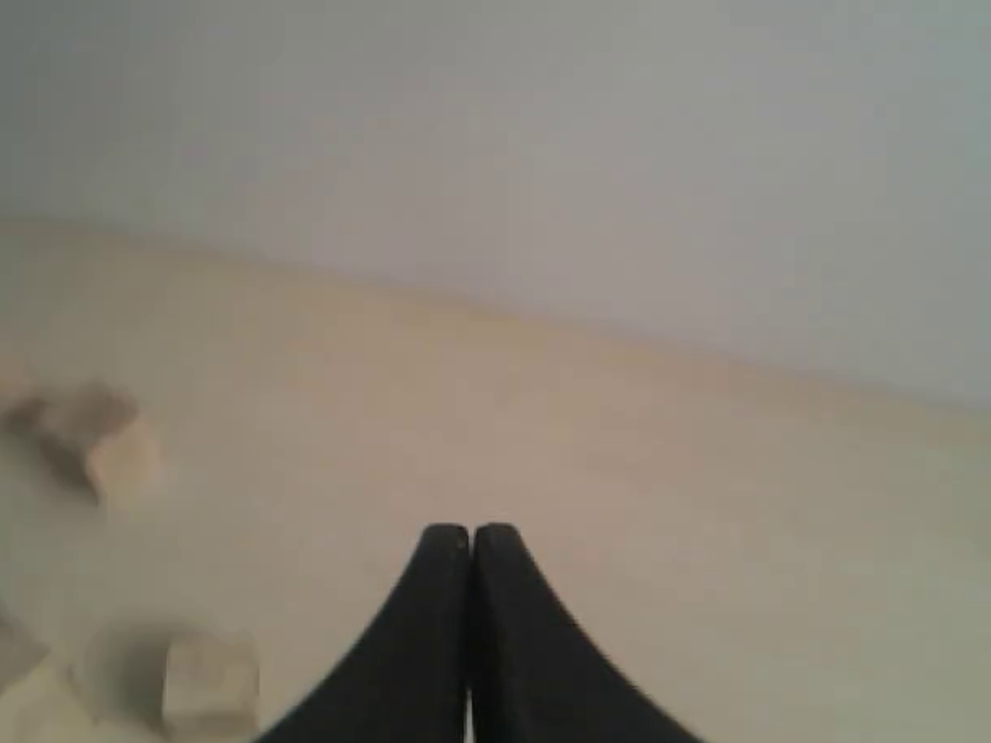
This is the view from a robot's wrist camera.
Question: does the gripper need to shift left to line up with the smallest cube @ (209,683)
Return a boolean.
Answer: true

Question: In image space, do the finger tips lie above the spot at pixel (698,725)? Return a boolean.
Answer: true

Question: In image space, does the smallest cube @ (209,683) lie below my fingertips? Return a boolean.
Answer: true

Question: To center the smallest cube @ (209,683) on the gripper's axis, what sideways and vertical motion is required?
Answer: left by 12.8 cm, then down by 22.7 cm

